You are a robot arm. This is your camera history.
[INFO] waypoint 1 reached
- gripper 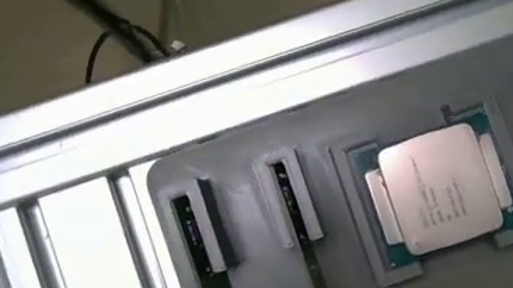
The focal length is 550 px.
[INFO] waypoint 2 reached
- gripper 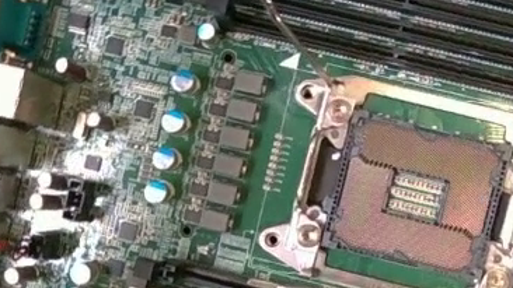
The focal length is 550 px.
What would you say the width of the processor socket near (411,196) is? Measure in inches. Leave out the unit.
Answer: 2.2
